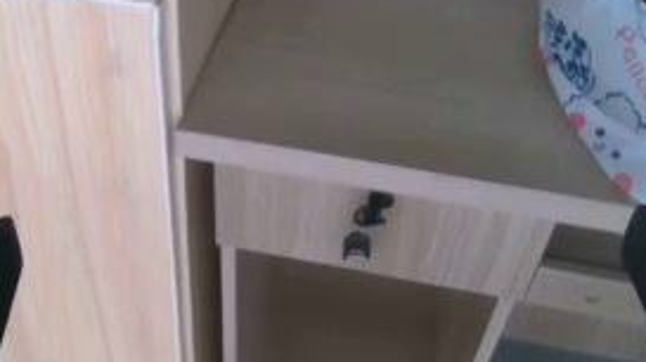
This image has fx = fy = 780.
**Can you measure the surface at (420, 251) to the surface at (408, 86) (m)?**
Measured point to point, the surface at (420, 251) and the surface at (408, 86) are 0.139 m apart.

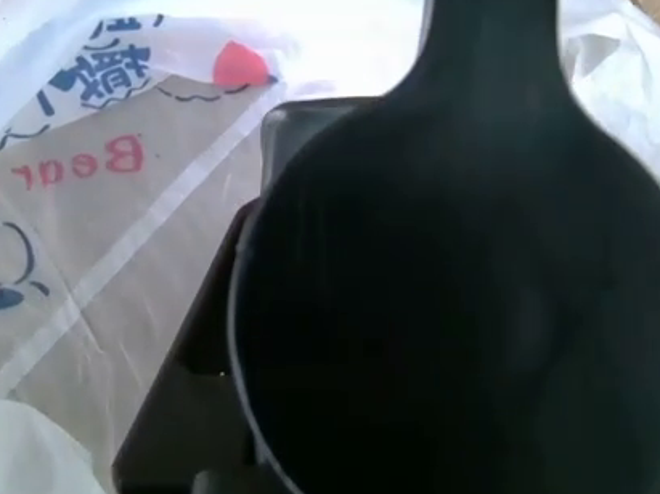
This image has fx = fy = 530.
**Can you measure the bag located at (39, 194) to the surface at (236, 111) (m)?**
Measured point to point, the bag located at (39, 194) and the surface at (236, 111) are 0.091 m apart.

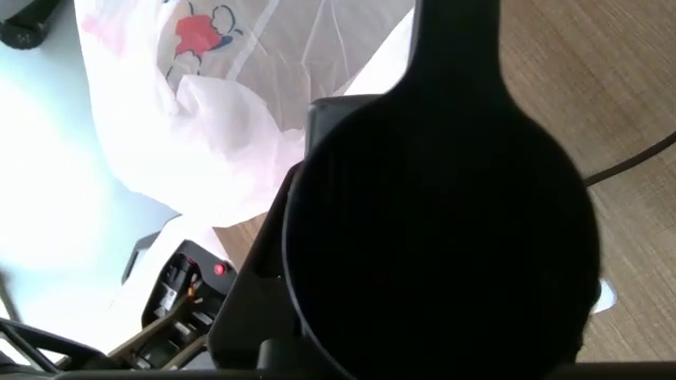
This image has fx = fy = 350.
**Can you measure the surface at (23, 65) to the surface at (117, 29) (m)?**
Measured point to point, the surface at (23, 65) and the surface at (117, 29) are 1.460 m apart.

